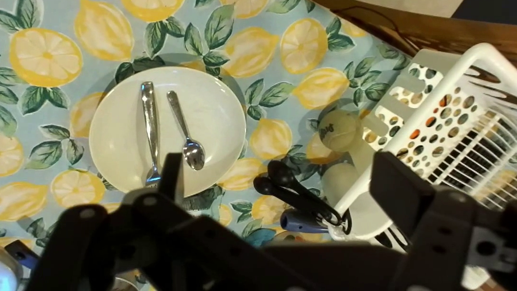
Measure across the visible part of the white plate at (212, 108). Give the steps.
Physical size ≈ 21.4 cm
Edge pixels: (91, 125), (245, 135)
Apparent size = √((245 − 91)² + (135 − 125)²) = 154 px
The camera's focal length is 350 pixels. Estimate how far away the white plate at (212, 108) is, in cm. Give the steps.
Distance = focal length × physical size / apparent size = 350 × 21.4 / 154 = 48.6 cm
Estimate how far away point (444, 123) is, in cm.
63.5
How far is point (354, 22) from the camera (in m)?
0.76
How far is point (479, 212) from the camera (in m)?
0.11
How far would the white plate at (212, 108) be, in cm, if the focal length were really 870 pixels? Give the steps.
Distance = focal length × physical size / apparent size = 870 × 21.4 / 154 = 120.9 cm
